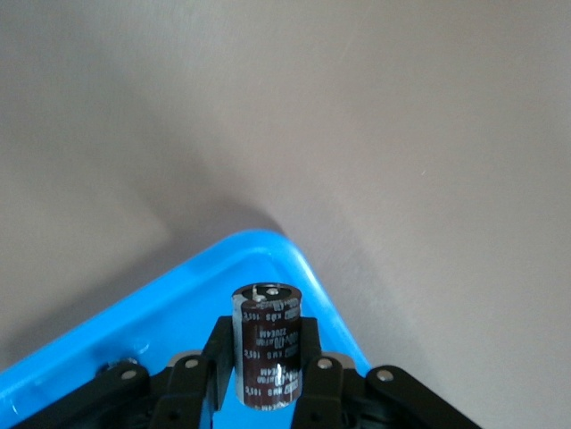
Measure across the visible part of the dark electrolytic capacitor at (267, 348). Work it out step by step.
Physical size ~ 5.1 cm
Edge pixels: (267, 283), (267, 410)
Size in the image = 410 - 283 = 127 px
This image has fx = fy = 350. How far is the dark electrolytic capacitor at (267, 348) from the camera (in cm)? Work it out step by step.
Depth = focal length * physical size / size in the image = 350 * 5.1 / 127 = 14.1 cm
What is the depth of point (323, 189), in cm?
24.6
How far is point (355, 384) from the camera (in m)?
0.113
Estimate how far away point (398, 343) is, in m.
0.278
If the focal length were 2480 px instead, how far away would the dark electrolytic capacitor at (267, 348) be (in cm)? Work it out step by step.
Depth = focal length * physical size / size in the image = 2480 * 5.1 / 127 = 99.6 cm
